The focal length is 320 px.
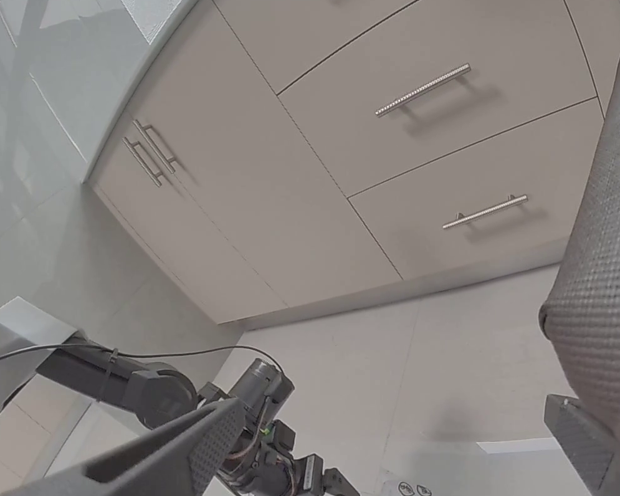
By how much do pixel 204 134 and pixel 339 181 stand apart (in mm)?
304

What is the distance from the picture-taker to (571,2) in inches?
9.86

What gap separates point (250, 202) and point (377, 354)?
1.452 feet

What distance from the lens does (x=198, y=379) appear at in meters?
1.093

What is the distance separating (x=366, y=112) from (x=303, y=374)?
65.7 cm

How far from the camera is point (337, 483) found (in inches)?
12.77

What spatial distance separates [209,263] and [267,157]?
0.445 meters

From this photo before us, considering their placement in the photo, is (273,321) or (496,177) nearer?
(496,177)

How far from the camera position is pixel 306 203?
65.4 cm

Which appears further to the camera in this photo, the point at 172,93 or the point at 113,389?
the point at 172,93

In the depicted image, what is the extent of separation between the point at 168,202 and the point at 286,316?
49.8cm

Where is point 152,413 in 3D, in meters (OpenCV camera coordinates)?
(-0.149, 0.147, 0.272)

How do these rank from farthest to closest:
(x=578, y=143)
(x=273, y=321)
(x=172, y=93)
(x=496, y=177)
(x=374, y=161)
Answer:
(x=273, y=321) > (x=172, y=93) > (x=374, y=161) > (x=496, y=177) > (x=578, y=143)

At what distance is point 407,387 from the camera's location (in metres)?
0.584

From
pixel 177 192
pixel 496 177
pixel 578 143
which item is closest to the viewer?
pixel 578 143

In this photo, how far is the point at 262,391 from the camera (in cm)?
34.0

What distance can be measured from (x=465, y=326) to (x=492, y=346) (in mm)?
83

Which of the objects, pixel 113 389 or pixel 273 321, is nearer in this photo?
pixel 113 389

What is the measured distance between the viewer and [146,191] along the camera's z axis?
0.868 metres

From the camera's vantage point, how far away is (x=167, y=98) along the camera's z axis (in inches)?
25.12

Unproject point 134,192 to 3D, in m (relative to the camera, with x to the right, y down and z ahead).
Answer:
(-0.506, -0.153, 0.897)

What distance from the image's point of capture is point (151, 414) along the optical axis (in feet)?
0.892

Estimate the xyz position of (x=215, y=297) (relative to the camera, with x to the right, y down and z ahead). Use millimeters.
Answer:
(-311, 160, 1068)
